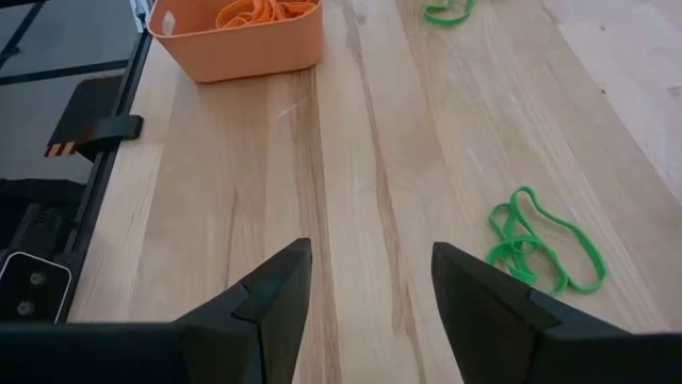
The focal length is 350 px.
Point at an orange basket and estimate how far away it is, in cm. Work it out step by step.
Position in the image: (252, 49)
Opposite edges: (159, 41), (322, 41)
Size in pixels = 322 - 159 = 163 px
Actual size ≈ 13.8 cm
Distance from the camera = focal length · actual size / size in pixels = 350 · 13.8 / 163 = 29.6 cm
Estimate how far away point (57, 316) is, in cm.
22.2
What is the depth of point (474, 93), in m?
0.29
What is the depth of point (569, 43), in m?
0.31
